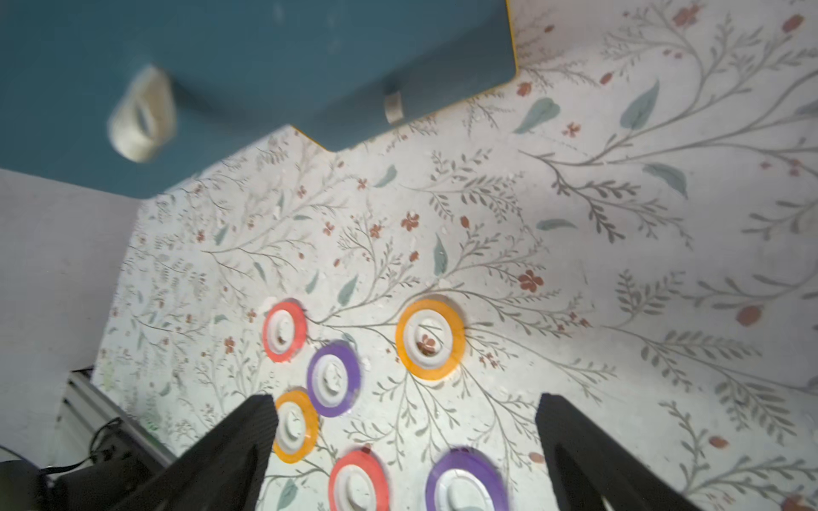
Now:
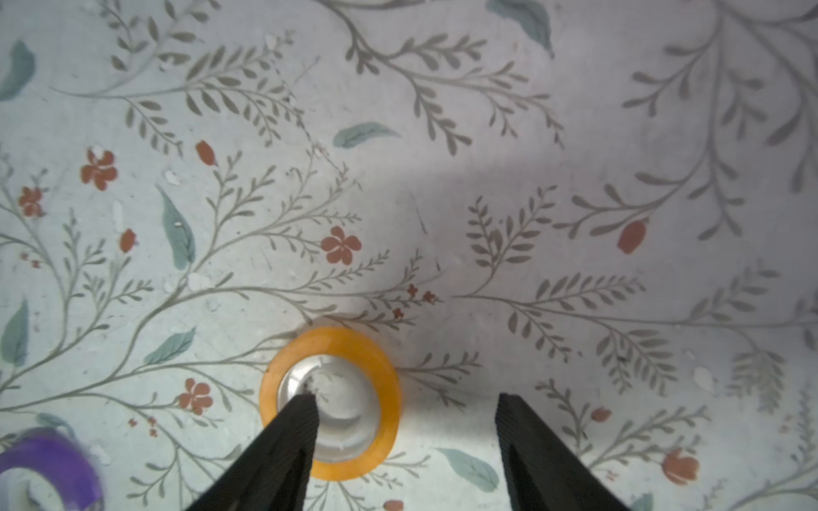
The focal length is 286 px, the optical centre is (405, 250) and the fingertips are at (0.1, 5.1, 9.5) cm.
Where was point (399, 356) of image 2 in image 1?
[557, 354]
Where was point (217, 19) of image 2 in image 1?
[485, 163]
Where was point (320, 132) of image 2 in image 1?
[529, 220]
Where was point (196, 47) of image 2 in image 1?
[472, 174]
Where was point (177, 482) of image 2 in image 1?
[401, 393]
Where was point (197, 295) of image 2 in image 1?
[442, 290]
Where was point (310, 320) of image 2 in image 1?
[503, 318]
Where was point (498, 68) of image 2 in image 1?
[647, 200]
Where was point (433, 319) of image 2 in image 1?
[584, 337]
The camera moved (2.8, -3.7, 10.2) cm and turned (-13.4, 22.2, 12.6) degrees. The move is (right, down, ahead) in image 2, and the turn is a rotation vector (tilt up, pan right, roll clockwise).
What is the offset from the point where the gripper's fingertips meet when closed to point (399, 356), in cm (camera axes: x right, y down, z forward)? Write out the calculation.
Match in image 1: (557, 354)
Lens distortion: small
Corrected for the turn = (557, 354) rotated by (13.4, -22.2, -12.6) degrees = (440, 257)
Parallax in y = 257 - 356 = -99 px
Pixels from centre = 257 - 250 = 7 px
Depth = (focal length * move down - pixels from centre * move ahead) / parallax = (286 * (-3.7) - 7 * 10.2) / (-99) = (-1058.2 - 71.4) / (-99) = -1129.6 / (-99) = 11.4 cm
Right of the camera ~ -0.3 cm
Down from the camera ~ 3.9 cm
From the fingertips = (right, down, depth) - fingertips = (-0.3, 3.9, 11.4) - (0.1, 5.1, 9.5) = (-0.4, -1.2, 1.9) cm
Between the fingers? no
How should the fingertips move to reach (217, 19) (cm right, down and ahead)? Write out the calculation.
Match in image 1: (485, 163)
Lens distortion: small
Corrected for the turn = (485, 163) rotated by (13.4, -22.2, -12.6) degrees = (344, 81)
Parallax in x = 344 - 217 = 127 px
Pixels from centre = 344 - 405 = -61 px
Depth = (focal length * move right - pixels from centre * move ahead) / parallax = (286 * 2.8 - (-61) * 10.2) / 127 = (800.8 - (-622.2)) / 127 = 1423 / 127 = 11.2 cm
Right of the camera ~ -7.4 cm
Down from the camera ~ -8.5 cm
From the fingertips = (right, down, depth) - fingertips = (-7.4, -8.5, 11.2) - (0.1, 5.1, 9.5) = (-7.5, -13.6, 1.7) cm
Between the fingers? no
